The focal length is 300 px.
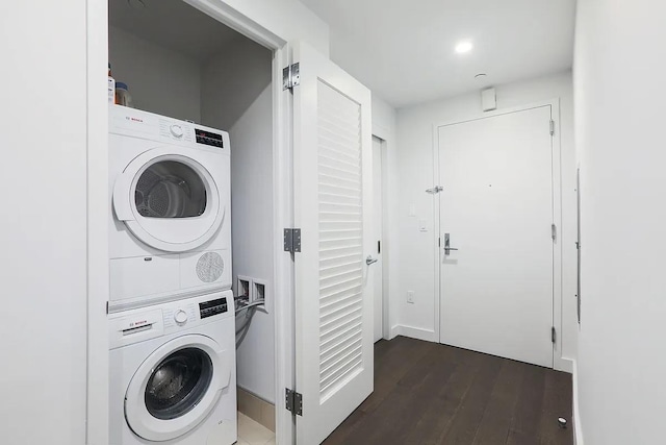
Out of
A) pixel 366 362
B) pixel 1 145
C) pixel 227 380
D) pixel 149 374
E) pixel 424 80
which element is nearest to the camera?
pixel 1 145

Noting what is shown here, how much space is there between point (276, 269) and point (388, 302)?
190 cm

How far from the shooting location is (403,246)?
129 inches

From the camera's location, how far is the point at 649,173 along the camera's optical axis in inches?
19.0

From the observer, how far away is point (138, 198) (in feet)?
4.78

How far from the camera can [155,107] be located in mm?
2139

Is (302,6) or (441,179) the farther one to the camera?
(441,179)

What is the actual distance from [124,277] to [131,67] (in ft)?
5.07

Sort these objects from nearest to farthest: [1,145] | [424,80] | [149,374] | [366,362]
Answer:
[1,145]
[149,374]
[366,362]
[424,80]

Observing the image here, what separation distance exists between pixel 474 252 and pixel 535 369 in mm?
1046

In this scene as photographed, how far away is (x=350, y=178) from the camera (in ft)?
6.33

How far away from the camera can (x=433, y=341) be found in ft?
10.1

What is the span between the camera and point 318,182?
165 cm

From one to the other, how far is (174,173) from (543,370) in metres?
3.06

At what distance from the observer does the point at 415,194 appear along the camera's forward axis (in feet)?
10.5

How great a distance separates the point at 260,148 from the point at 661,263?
1760mm

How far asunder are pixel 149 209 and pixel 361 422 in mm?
1703

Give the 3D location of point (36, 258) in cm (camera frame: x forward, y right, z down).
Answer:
(83, -81, 10)

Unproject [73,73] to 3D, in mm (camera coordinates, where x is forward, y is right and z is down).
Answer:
(889, -759, -435)

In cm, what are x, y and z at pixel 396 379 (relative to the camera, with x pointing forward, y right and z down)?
(235, 50, 122)

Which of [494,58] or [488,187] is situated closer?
[494,58]

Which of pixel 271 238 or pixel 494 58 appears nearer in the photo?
pixel 271 238

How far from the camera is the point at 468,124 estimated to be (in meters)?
2.87
